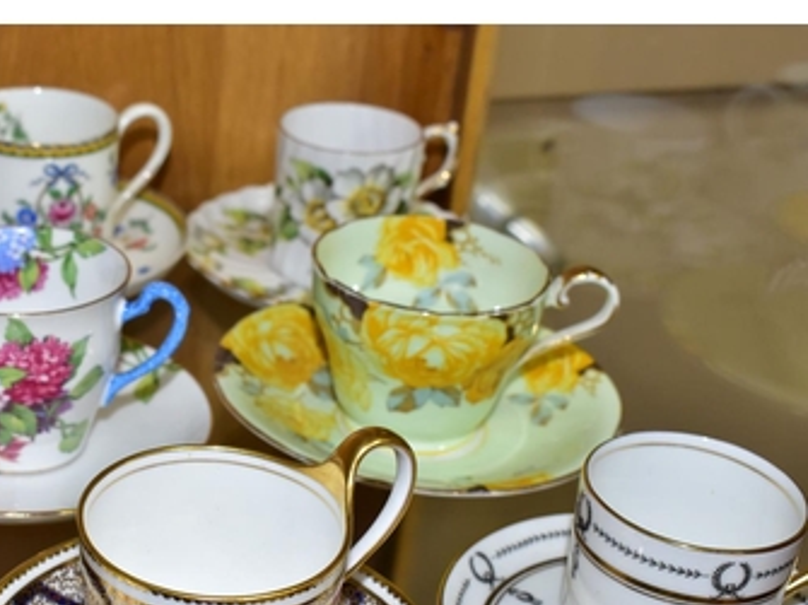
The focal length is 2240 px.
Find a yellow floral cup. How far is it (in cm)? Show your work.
Pixel: (437, 321)
Opposite edges: (319, 326), (613, 312)
Span in pixels = sqrt((613 - 319)**2 + (326 - 312)**2) = 294 px
True span ~ 8.5 cm
Depth = focal length * true span / span in pixels = 2240 * 8.5 / 294 = 64.8 cm
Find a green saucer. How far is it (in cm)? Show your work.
Pixel: (466, 468)
Opposite edges: (215, 377), (611, 435)
Span in pixels = sqrt((611 - 215)**2 + (435 - 377)**2) = 400 px
True span ~ 11.8 cm
Depth = focal length * true span / span in pixels = 2240 * 11.8 / 400 = 66.1 cm
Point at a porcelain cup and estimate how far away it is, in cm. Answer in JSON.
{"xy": [223, 579], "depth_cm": 57.8}
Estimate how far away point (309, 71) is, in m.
0.765
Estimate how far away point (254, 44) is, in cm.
75.5
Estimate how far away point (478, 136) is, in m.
0.782
